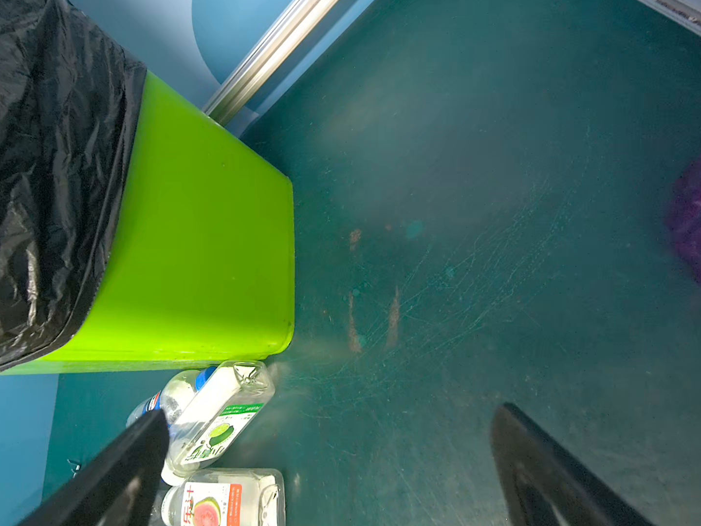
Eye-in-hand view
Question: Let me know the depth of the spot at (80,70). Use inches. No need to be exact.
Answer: It's roughly 9 in from the lens.

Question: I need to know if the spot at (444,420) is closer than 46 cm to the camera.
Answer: yes

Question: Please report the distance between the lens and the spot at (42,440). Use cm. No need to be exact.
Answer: 68 cm, roughly.

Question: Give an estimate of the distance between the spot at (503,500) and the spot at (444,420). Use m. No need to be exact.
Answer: They're about 0.06 m apart.

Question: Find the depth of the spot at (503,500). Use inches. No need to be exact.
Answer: Around 10 in.

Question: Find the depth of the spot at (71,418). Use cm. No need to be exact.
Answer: Approximately 64 cm.

